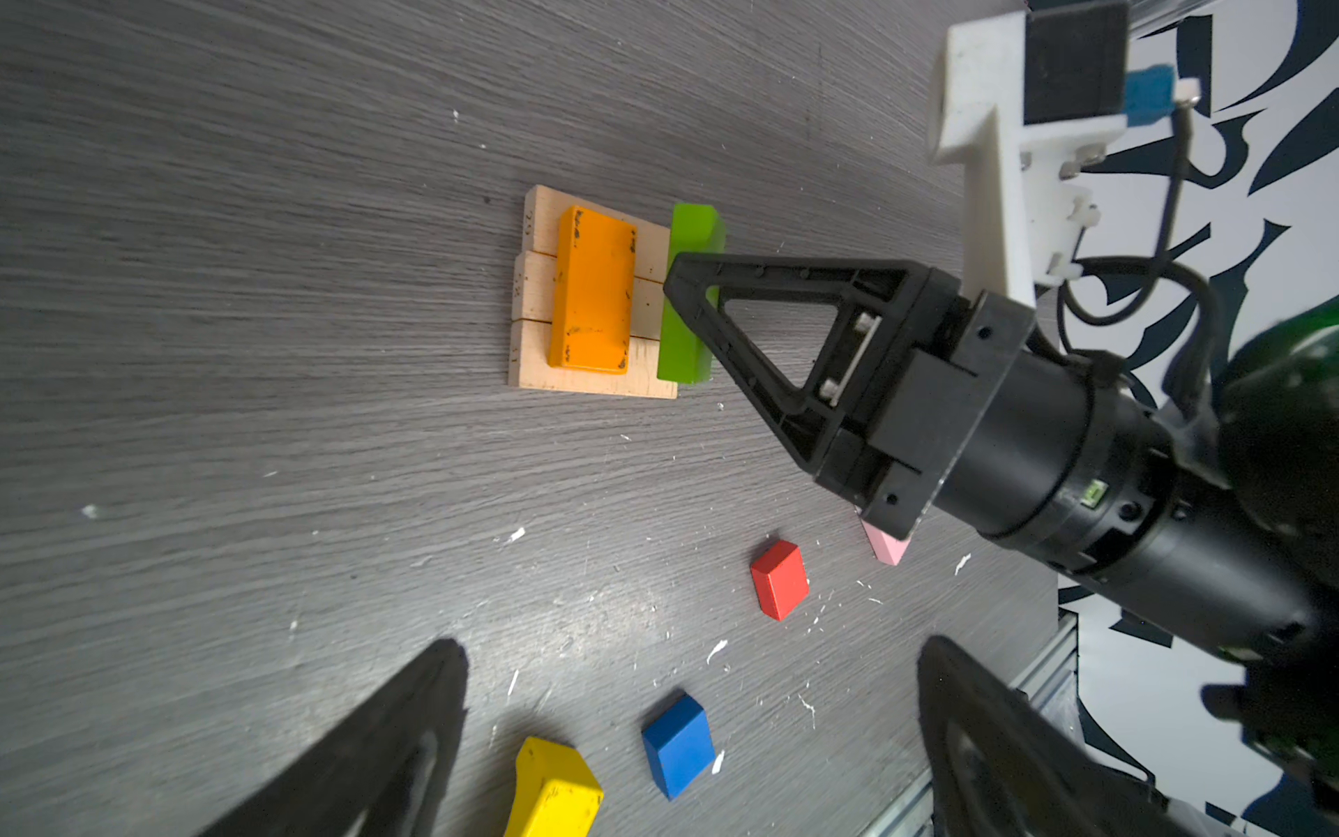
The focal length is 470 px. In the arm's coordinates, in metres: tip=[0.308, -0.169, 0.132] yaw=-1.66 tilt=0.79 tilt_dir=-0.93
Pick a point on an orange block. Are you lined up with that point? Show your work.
Orange block: at (594, 291)
Where the gripper would land if lowered vertically: (501, 545)
Offset right in the image ~ 0.026 m
Offset up in the image ~ 0.094 m
Image right, in the arm's axes = (cos(yaw), sin(yaw)) = (cos(-1.66), sin(-1.66)) = (-0.089, -0.996)
Image up, in the arm's axes = (-sin(yaw), cos(yaw)) = (0.996, -0.089)
Move = offset right * image right + offset up * image up = 0.026 * (-0.089, -0.996) + 0.094 * (0.996, -0.089) = (0.091, -0.034) m
Goal = tip + move = (0.308, -0.169) + (0.091, -0.034) = (0.399, -0.203) m
Distance to move = sqrt(0.091**2 + (-0.034)**2) = 0.097 m
Lined up (within 0.02 m)? 0.097 >= 0.02, so no
